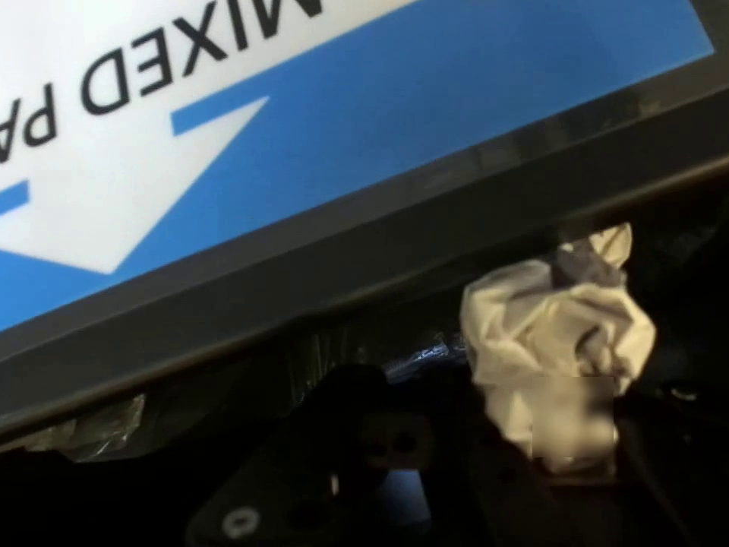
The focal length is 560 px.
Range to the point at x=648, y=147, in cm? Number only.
10.1
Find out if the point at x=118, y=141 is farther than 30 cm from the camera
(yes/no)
No
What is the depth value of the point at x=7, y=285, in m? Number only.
0.147
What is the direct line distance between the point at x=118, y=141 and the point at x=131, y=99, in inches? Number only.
0.4
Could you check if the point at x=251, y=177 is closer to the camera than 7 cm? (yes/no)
No
